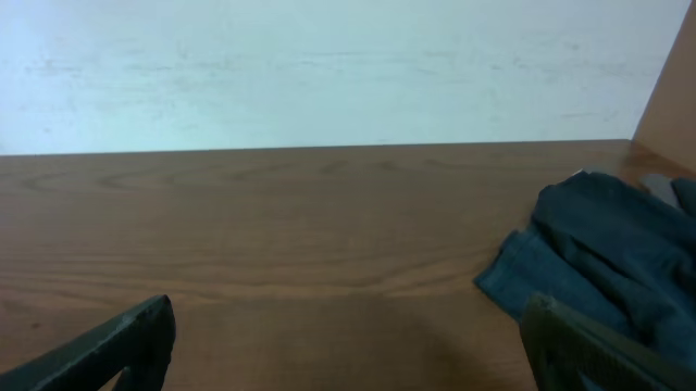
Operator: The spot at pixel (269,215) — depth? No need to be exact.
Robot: About 43 cm
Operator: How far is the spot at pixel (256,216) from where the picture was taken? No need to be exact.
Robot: About 43 cm
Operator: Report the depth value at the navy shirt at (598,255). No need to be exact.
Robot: About 30 cm
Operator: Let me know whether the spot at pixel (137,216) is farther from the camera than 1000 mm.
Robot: No
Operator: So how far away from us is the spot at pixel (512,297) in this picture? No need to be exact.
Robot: About 31 cm
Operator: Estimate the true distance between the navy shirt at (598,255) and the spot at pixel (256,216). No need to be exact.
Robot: About 35 cm
